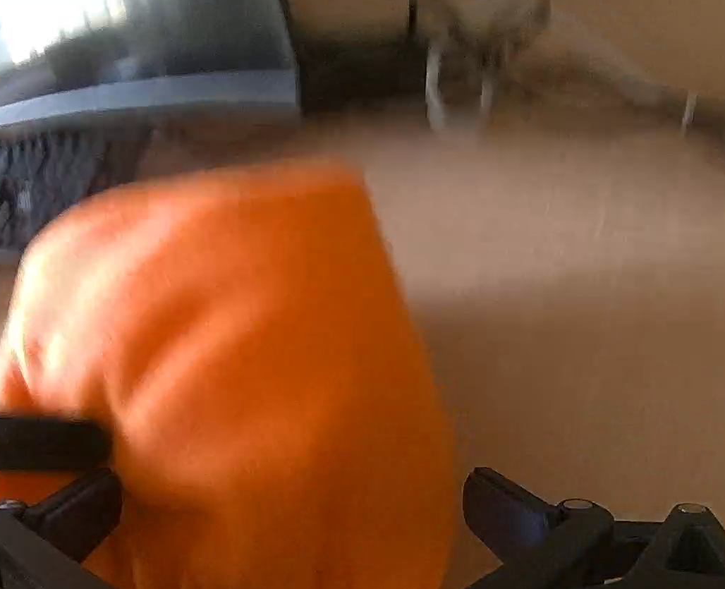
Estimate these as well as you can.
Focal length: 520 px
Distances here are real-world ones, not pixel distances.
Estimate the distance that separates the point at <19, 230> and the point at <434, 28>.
Around 31.5 cm.
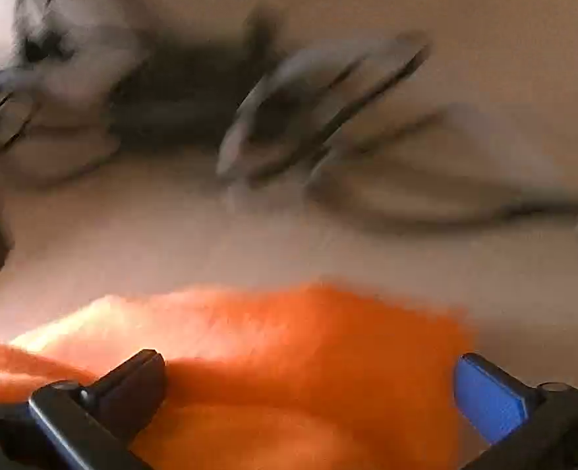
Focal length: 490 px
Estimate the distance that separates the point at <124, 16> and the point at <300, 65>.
Around 16.2 cm.
